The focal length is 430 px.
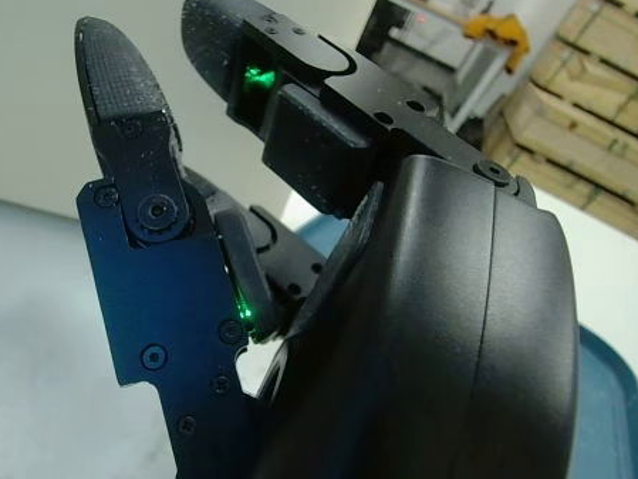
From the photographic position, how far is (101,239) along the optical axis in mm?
72

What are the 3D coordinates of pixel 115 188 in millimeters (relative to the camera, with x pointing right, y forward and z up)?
(-36, 74, 9)

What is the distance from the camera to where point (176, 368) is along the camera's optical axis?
0.07 meters

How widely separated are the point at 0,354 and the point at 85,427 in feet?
0.16

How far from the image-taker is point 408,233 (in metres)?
0.07

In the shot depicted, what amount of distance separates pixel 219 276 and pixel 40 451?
0.431ft

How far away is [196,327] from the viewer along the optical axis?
72 mm

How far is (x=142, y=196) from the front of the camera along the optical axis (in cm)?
7.4

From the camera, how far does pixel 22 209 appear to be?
0.21 m

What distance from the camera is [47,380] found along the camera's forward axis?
0.530ft

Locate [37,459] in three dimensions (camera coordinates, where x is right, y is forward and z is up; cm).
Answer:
(-10.2, 14.2, -8.0)

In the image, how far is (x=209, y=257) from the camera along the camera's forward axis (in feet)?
0.24

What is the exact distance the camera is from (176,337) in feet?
0.23

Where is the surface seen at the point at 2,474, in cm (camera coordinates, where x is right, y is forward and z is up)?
(-11.2, 13.5, -8.3)
